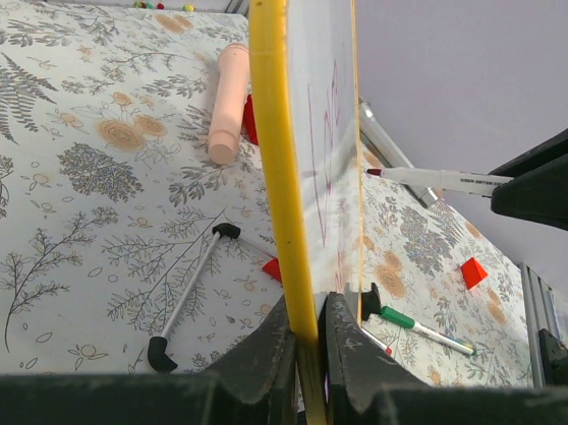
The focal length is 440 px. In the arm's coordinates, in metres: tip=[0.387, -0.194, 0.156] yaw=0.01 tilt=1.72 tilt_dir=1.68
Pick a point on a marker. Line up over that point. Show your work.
Marker: at (391, 314)
Where the gripper would land: (310, 303)
Error right in the picture: about 0.192 m
Error up in the picture: about 0.195 m (as if seen from straight overhead; perspective puts the point's pixel below the landing spot)
Picture right, in the arm's axes = (cos(yaw), sin(yaw)) = (cos(0.01), sin(0.01)) = (1.000, 0.010)
Picture up, in the arm's axes = (-sin(yaw), cos(yaw)) = (-0.010, 1.000)
Move = error right * picture right + error up * picture up = 0.192 * (1.000, 0.010) + 0.195 * (-0.010, 1.000) = (0.190, 0.197) m
Target = tip + move = (0.387, -0.194) + (0.190, 0.197) = (0.577, 0.003) m
Distance to move = sqrt(0.190^2 + 0.197^2) = 0.274 m
Lined up before moving (within 0.02 m)? 0.274 >= 0.02, so no
